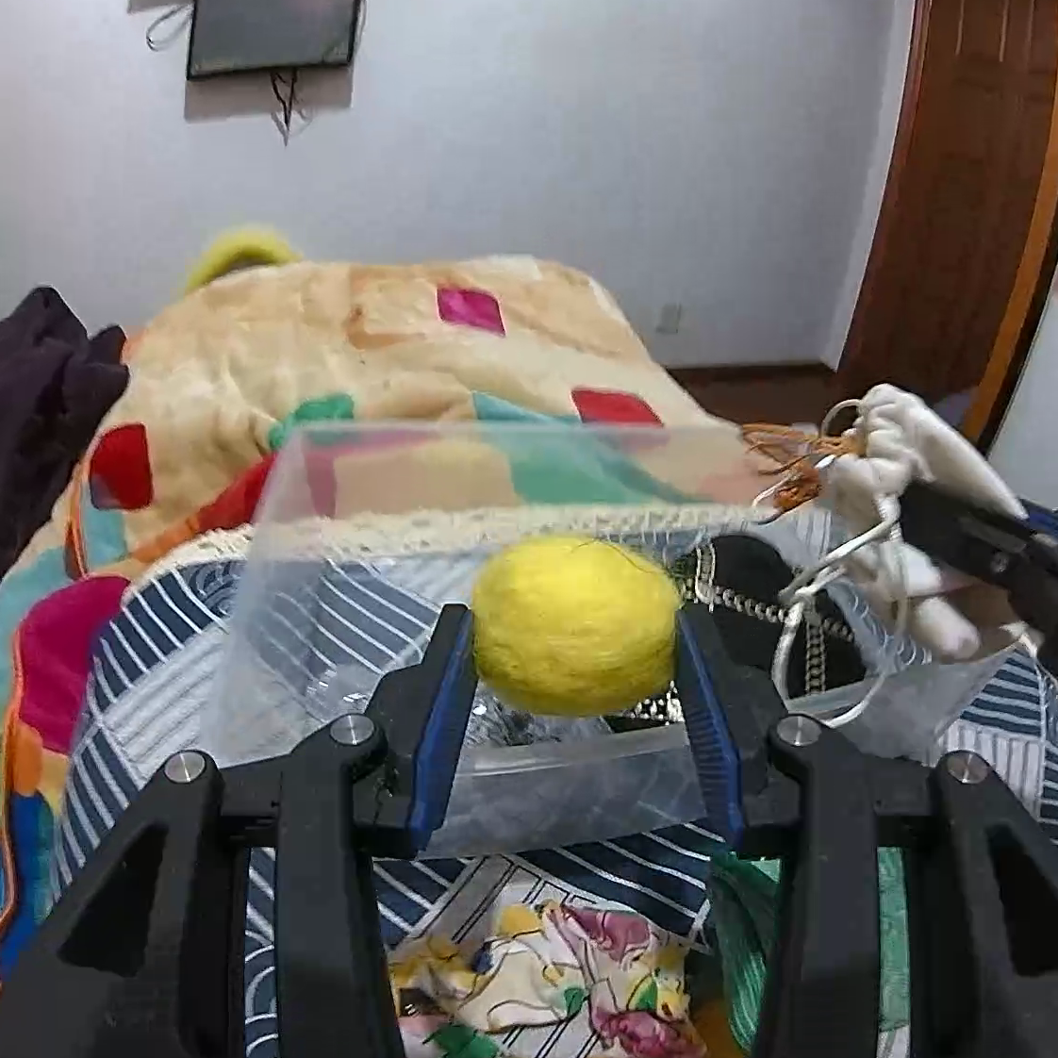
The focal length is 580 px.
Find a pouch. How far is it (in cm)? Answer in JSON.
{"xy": [908, 469], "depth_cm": 13.7}
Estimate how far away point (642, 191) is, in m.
1.571
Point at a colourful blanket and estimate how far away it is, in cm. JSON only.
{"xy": [389, 364], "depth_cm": 57.5}
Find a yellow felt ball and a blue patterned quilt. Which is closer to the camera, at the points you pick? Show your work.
Yellow felt ball: at (573, 624), depth ≈ 9.7 cm
Blue patterned quilt: at (152, 656), depth ≈ 19.0 cm
Comparison: 9.7 < 19.0
Closer to the camera: yellow felt ball
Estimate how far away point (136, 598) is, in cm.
21.9
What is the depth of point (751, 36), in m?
1.374
